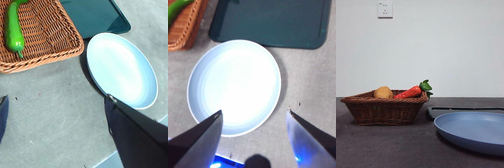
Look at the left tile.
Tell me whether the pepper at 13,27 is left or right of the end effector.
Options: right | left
left
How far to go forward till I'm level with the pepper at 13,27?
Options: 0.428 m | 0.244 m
0.244 m
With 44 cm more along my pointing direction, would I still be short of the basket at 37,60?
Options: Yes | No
No
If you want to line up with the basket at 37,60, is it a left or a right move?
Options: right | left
left
